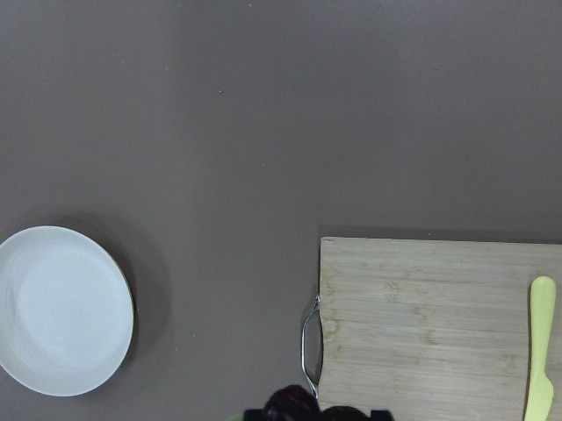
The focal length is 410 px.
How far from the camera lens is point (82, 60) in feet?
1.544

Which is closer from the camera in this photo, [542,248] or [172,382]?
[542,248]

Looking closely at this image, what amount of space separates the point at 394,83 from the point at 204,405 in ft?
1.359

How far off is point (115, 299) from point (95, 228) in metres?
0.087

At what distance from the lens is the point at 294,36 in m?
0.429

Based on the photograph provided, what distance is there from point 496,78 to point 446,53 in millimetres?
54

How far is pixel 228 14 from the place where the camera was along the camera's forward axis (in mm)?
439

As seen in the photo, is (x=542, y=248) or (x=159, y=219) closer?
(x=542, y=248)

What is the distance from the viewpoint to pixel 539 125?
395 millimetres

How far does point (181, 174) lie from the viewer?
0.458 meters

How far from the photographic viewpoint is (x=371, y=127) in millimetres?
421

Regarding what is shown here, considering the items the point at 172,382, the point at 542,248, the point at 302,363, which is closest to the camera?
the point at 542,248

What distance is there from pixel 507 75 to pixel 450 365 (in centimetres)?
29.2

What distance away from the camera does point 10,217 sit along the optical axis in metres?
0.498

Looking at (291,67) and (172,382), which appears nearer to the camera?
(291,67)

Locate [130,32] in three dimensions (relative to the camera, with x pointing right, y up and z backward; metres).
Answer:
(-0.172, 0.201, -0.459)

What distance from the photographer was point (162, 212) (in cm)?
46.5

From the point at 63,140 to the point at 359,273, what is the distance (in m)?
0.374

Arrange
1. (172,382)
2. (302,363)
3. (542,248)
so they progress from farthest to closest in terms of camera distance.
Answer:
(172,382) > (302,363) > (542,248)

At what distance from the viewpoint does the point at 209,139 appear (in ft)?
1.479

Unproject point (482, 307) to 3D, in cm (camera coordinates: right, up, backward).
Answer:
(19.7, -9.6, -39.8)

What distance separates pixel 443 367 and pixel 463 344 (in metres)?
0.031

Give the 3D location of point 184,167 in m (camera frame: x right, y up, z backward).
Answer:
(-0.109, 0.048, -0.457)
